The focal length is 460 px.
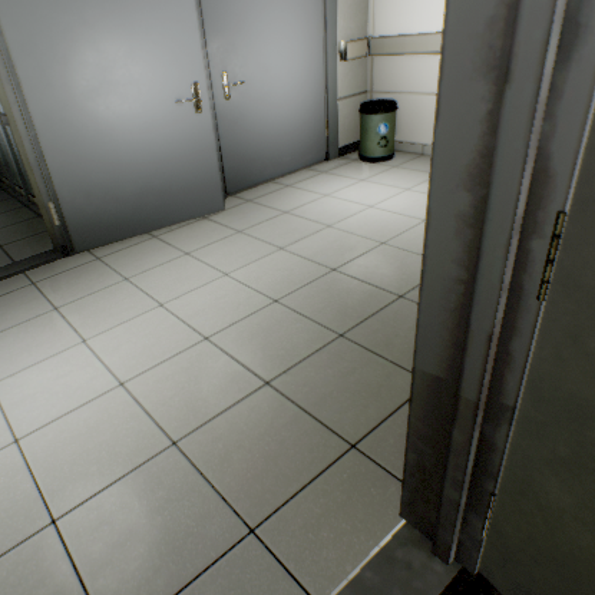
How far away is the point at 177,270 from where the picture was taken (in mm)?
3127

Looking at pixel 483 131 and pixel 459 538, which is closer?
pixel 483 131

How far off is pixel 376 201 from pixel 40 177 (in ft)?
8.73

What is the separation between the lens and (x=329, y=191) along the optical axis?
4295 millimetres

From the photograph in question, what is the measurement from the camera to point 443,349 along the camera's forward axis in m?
1.13

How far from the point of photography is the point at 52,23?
272 cm

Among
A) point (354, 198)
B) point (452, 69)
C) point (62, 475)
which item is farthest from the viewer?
point (354, 198)

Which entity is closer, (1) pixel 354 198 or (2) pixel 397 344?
(2) pixel 397 344

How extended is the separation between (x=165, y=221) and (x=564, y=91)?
3.34 meters

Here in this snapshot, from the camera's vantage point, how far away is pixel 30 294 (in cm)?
294

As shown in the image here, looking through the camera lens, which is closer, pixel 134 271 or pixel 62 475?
pixel 62 475

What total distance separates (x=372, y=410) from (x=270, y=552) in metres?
0.72

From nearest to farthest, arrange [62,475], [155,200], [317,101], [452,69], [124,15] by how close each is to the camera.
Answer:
[452,69] < [62,475] < [124,15] < [155,200] < [317,101]

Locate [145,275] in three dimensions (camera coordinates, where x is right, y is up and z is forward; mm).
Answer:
(-1066, 150, 3080)

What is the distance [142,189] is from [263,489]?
264cm

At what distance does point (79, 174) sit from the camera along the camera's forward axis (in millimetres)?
3171

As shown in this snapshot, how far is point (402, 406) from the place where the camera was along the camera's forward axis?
197 centimetres

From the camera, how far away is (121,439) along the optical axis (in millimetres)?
1849

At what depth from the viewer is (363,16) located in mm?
4799

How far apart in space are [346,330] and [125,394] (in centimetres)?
115

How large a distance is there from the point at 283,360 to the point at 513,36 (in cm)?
171

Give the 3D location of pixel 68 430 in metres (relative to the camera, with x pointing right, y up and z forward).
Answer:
(-1.00, -0.58, 1.90)

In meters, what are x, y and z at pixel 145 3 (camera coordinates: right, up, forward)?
(-1.04, 2.00, 2.98)
